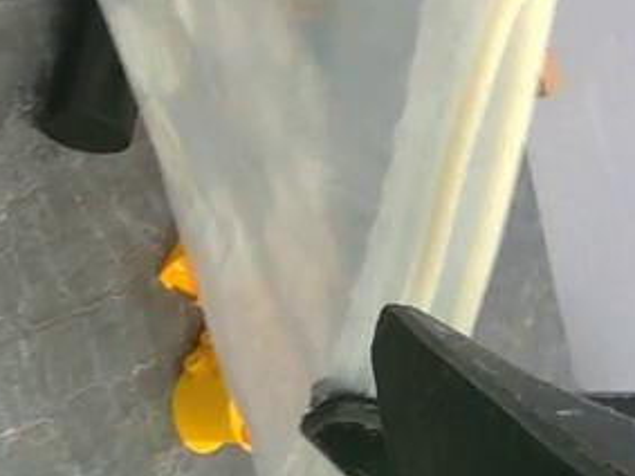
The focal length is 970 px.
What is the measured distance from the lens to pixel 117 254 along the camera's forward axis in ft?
1.277

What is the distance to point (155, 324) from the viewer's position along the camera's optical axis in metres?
0.403

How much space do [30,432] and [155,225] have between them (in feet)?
0.356

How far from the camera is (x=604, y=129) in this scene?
750 millimetres

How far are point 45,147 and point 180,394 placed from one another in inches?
4.67

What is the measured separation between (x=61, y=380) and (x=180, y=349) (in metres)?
0.069

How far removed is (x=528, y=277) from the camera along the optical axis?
0.730 meters

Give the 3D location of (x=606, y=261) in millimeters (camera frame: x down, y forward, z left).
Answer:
(16, 767, -203)

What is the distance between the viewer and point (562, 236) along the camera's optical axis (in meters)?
0.778

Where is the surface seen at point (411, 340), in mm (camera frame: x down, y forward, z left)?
(14, 137, -12)

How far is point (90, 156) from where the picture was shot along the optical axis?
0.382 metres

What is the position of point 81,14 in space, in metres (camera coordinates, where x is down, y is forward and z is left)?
(-0.091, 0.382, 0.095)

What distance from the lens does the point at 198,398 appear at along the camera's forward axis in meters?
0.402

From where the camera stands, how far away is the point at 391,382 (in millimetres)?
146

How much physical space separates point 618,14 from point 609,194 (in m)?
0.127

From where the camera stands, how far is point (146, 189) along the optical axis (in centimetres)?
40.7
